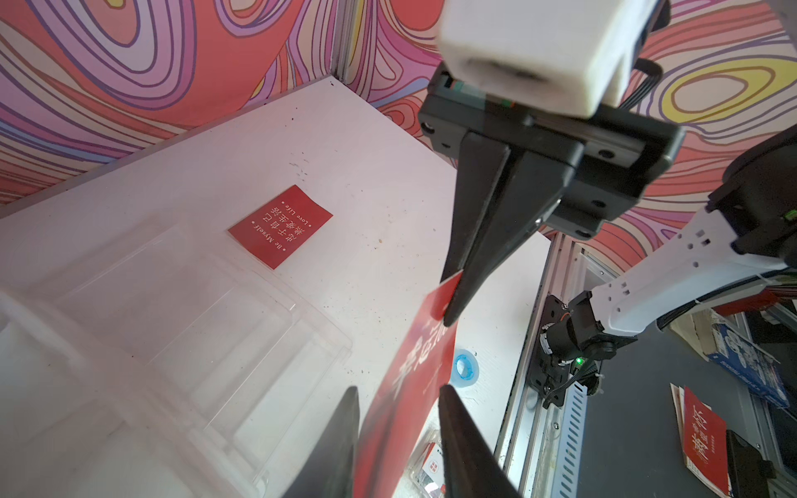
Estimate how far from the lens the red postcard @ (272, 232) is. (Unit: m)
=> 0.466 meters
How far should you strafe to line up with the white compartmented organizer @ (167, 357)? (Unit: m)
=> left by 0.283 meters
Does the end effector need a leftward or rightward shift to align with the red postcard @ (272, 232)?
=> left
So how far away from us is the white compartmented organizer @ (167, 357) in this picture? (Unit: m)
=> 0.338 meters
